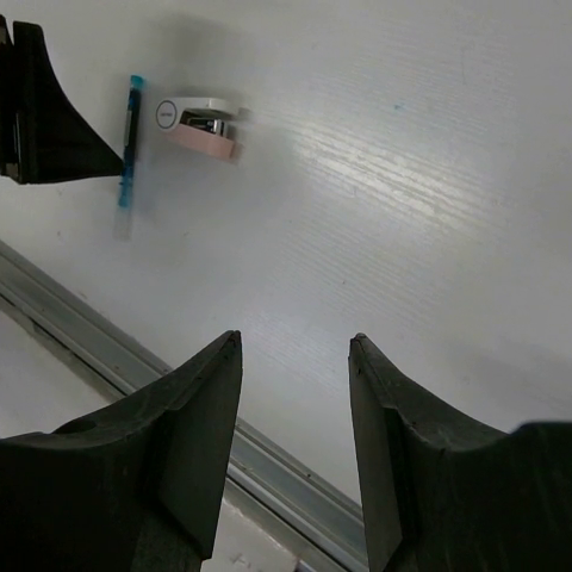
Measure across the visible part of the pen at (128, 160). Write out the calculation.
True span ≈ 14.1 cm
Opposite edges: (121, 238), (136, 75)
Span in pixels = sqrt((136 - 121)^2 + (238 - 75)^2) = 164 px
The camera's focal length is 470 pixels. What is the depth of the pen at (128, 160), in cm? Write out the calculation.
Distance = focal length * true span / span in pixels = 470 * 14.1 / 164 = 40.4 cm
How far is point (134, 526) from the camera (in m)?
0.06
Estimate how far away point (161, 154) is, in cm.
39.2
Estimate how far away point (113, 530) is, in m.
0.06
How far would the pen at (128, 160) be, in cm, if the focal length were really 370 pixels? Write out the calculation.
Distance = focal length * true span / span in pixels = 370 * 14.1 / 164 = 31.8 cm
